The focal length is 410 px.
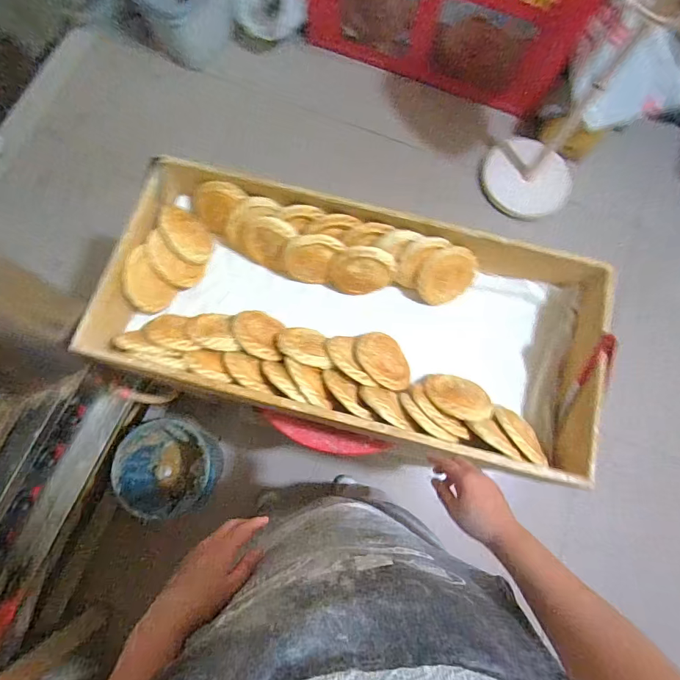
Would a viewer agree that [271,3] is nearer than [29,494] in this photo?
No

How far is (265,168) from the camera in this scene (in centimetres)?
210.7

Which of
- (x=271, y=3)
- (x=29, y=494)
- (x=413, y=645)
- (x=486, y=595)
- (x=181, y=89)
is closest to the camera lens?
(x=413, y=645)

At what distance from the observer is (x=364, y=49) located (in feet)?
5.67

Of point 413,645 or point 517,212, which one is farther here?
point 517,212

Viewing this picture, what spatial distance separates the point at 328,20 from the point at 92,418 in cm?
172.9

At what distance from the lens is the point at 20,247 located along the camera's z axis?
1.65 m

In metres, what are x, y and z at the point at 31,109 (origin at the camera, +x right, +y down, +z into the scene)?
(-1.242, -0.929, 1.650)

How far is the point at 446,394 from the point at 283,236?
1.453 ft

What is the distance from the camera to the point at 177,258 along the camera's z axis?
0.82m

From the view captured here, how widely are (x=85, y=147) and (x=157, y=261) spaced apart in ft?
4.30

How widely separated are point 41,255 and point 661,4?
219.0cm

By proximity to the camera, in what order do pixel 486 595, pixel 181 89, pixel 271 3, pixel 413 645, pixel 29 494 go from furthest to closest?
pixel 181 89 > pixel 271 3 > pixel 29 494 > pixel 486 595 > pixel 413 645

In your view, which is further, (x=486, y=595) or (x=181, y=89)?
(x=181, y=89)

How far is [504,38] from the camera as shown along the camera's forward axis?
1.52 metres

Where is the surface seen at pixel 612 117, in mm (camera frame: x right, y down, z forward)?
(987, -806, 1484)

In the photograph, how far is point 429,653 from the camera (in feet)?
0.64

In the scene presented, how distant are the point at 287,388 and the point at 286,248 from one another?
291mm

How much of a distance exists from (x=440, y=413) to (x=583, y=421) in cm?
25.1

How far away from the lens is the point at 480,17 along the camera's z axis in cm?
151.9

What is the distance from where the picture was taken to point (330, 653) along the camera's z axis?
7.95 inches

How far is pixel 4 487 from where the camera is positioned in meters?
0.73

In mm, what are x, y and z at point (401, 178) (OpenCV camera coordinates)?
(299, -787, 2001)
